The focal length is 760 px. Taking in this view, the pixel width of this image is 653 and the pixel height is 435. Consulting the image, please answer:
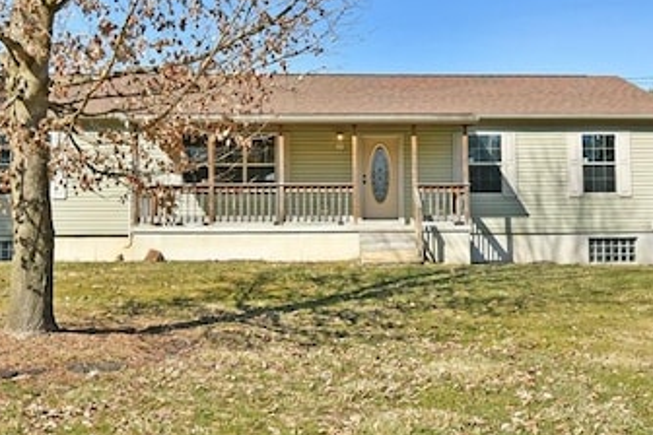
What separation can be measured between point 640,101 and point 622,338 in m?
11.7

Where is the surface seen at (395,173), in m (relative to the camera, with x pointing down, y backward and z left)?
(-1.06, -18.24, -1.68)

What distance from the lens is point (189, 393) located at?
20.3 ft

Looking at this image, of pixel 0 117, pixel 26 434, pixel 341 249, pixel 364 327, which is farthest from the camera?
pixel 341 249

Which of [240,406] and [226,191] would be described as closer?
[240,406]

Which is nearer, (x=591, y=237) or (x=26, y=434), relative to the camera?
(x=26, y=434)

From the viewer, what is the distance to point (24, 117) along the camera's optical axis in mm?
7209

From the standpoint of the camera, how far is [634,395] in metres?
6.27

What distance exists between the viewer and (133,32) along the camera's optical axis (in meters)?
7.13

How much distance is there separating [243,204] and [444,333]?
30.3 feet

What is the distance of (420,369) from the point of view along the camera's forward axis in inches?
279

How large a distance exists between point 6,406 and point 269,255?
10638mm

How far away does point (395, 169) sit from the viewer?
18248 mm

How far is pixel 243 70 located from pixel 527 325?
4.78 m

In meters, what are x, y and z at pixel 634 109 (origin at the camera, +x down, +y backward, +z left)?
(-2.63, -18.00, -7.51)

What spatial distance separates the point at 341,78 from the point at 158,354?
47.2ft

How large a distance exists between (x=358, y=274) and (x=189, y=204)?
202 inches

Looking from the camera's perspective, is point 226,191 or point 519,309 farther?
point 226,191

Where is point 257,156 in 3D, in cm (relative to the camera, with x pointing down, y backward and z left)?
(-147, -1827, 163)

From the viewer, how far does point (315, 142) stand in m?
18.2

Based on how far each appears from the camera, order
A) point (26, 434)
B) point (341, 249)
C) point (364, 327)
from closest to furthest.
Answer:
point (26, 434) < point (364, 327) < point (341, 249)

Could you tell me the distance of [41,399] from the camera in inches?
234

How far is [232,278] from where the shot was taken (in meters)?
13.1
